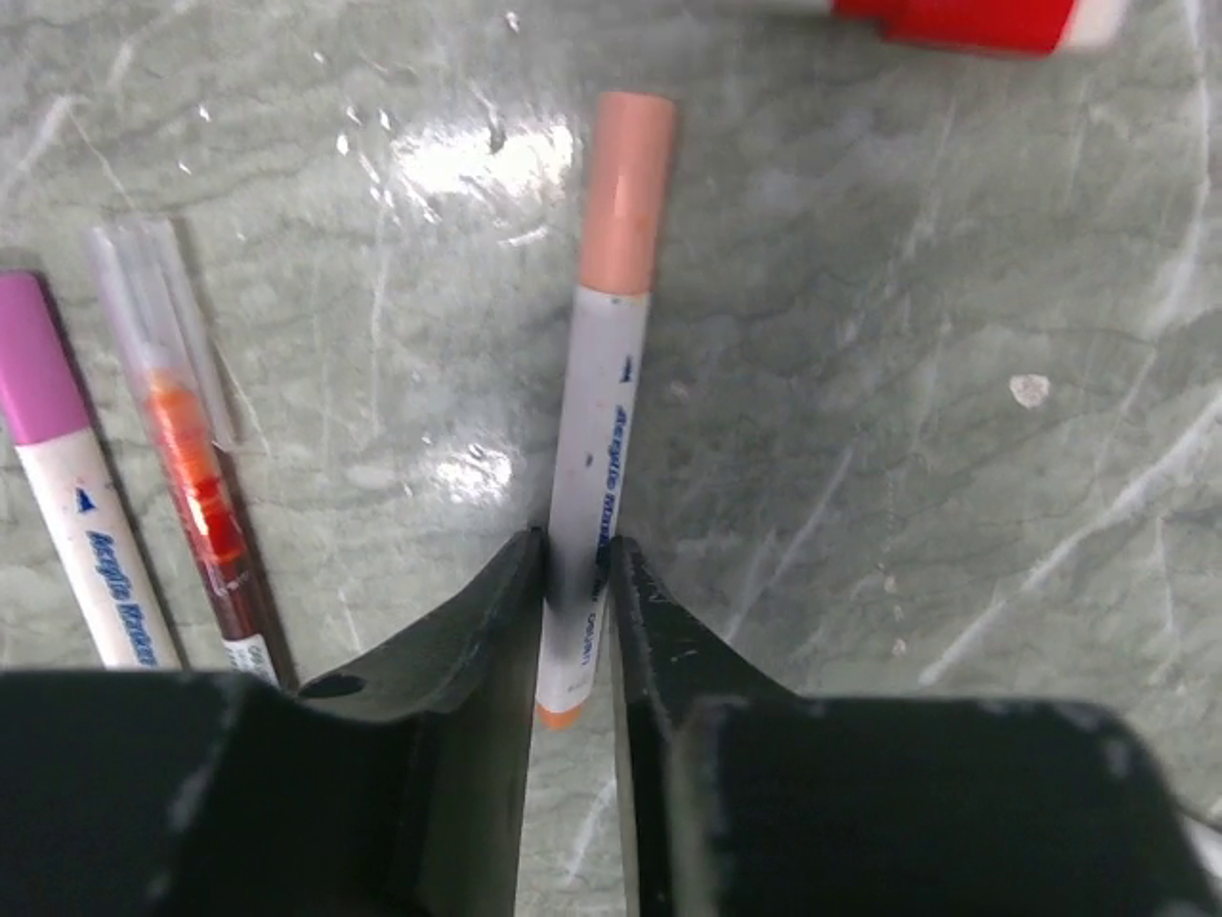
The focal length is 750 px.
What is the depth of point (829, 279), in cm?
13.0
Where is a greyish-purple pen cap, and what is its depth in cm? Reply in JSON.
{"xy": [41, 392], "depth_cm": 13.8}
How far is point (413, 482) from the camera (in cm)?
14.9
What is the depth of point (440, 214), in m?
0.130
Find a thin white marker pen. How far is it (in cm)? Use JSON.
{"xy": [634, 132], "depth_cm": 11.2}
